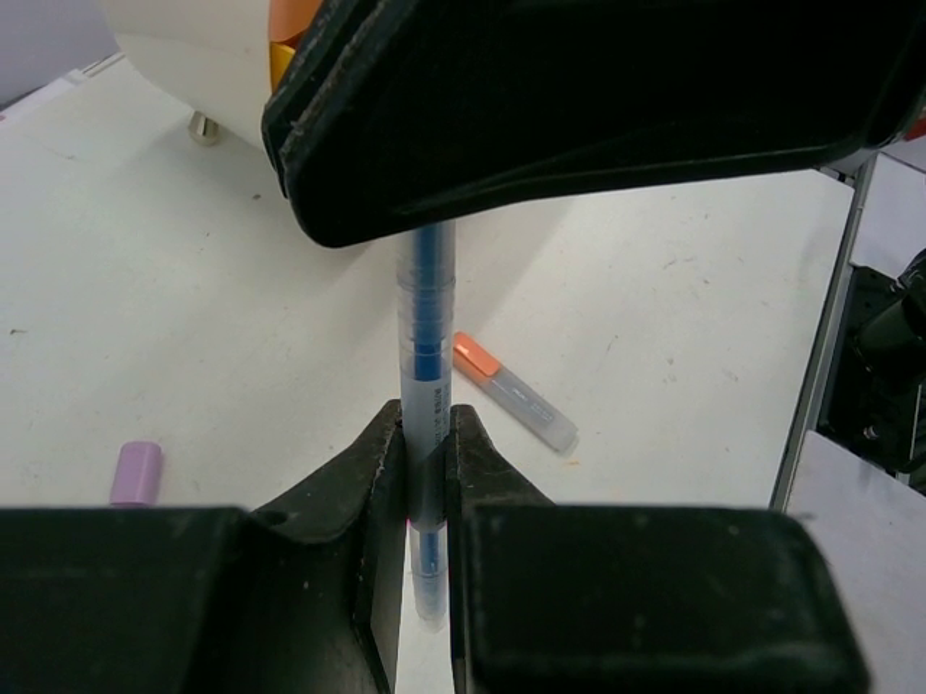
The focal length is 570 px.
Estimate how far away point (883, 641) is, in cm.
37.6
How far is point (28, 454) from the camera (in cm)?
36.2
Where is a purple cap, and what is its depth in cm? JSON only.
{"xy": [136, 483], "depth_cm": 34.6}
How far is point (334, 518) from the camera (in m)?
0.07
